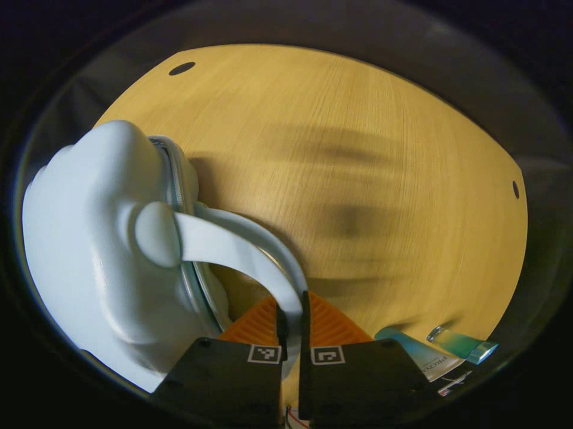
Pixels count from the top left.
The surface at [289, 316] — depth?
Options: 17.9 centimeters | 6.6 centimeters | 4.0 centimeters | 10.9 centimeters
10.9 centimeters

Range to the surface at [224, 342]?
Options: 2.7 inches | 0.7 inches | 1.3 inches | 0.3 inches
2.7 inches

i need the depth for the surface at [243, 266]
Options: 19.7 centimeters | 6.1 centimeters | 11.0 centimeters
11.0 centimeters

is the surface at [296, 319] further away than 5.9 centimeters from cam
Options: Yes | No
Yes

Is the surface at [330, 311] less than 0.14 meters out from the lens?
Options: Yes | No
Yes

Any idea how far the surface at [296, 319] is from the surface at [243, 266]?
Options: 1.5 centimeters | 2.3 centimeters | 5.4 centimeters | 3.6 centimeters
5.4 centimeters

